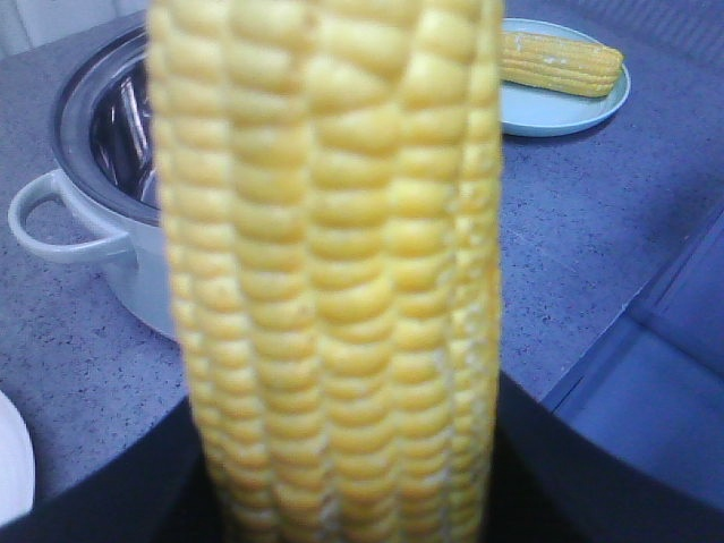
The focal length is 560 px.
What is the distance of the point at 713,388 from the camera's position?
123.5 centimetres

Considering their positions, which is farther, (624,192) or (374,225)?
(624,192)

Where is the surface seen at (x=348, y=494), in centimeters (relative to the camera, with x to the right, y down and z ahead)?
(-0.2, 3.1, 8.0)

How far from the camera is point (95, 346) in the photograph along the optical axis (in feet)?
1.196

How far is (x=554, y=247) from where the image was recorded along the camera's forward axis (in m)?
0.436

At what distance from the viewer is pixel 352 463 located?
78 mm

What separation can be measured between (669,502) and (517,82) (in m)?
0.565

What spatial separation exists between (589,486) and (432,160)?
0.044m

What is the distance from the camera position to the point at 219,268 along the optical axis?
71 mm

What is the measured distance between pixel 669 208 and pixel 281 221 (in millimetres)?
486

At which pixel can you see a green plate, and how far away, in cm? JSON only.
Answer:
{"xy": [565, 113], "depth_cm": 54.7}

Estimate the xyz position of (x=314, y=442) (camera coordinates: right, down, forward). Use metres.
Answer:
(-0.007, 0.023, 0.077)

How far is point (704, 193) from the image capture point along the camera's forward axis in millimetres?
483

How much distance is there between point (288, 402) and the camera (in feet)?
0.246

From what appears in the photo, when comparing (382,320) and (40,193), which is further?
(40,193)

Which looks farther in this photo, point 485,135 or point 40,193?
point 40,193

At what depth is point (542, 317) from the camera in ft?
1.290

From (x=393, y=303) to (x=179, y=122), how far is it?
0.112 feet
